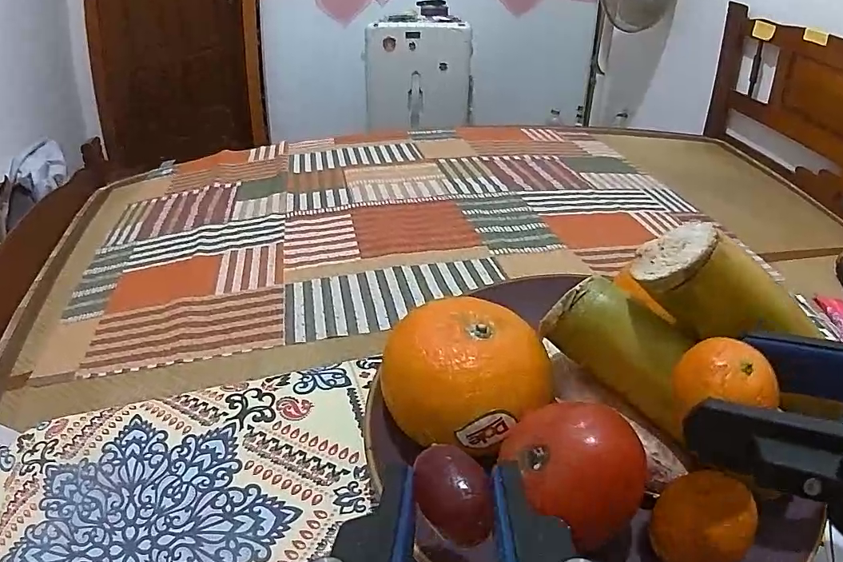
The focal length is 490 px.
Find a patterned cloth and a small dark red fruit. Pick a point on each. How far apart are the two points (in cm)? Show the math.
Patterned cloth: pixel (153, 501), depth ≈ 17.3 cm
Small dark red fruit: pixel (452, 517), depth ≈ 11.1 cm
Gap in the image plane ≈ 13.0 cm
Depth gap = 17.3 - 11.1 = 6.2 cm
Total distance = √(gap in the image plane² + depth gap²) = √(13.0² + 6.2²) = 14.4 cm
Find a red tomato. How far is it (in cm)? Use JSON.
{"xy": [584, 469], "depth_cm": 13.1}
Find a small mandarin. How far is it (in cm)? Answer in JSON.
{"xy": [728, 377], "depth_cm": 11.6}
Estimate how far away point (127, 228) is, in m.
0.760
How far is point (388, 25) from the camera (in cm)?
134.5
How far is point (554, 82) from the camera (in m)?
1.950
